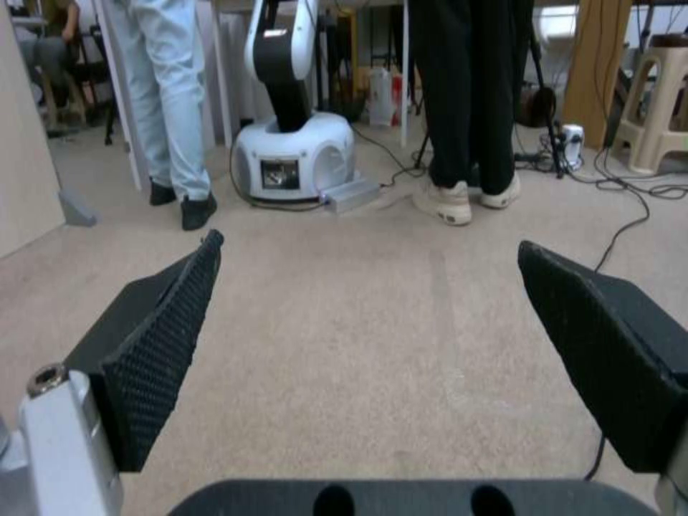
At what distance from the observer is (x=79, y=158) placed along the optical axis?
2.310 m

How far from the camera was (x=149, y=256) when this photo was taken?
1205 millimetres

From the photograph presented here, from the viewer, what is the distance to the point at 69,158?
2323 mm

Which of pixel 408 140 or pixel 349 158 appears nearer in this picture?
pixel 349 158

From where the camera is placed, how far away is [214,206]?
146.5 centimetres

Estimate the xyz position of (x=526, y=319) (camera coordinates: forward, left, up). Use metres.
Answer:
(0.861, -0.443, -0.107)

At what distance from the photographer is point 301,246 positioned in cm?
122.1

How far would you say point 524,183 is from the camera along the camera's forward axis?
1611 mm

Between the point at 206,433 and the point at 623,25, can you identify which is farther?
the point at 623,25

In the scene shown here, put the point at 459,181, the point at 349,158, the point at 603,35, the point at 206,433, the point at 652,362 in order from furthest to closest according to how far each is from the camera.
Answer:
the point at 603,35 → the point at 349,158 → the point at 459,181 → the point at 206,433 → the point at 652,362

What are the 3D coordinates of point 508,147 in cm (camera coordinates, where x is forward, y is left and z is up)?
(129.0, -59.9, 31.6)

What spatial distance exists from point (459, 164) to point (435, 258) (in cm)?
29.6

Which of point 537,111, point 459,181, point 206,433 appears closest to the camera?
point 206,433

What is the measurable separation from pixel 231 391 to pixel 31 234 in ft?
3.800

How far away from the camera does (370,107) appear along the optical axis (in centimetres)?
263.9

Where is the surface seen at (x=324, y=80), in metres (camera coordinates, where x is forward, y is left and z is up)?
(3.255, 0.204, 1.266)

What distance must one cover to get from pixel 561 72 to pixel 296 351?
2709mm

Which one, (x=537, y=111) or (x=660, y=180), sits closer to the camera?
(x=660, y=180)

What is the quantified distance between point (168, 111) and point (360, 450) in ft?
3.740

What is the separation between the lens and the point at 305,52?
133.2 centimetres

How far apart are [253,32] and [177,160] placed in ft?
1.531

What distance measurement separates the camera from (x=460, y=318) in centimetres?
88.0

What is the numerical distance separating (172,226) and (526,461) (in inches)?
52.36
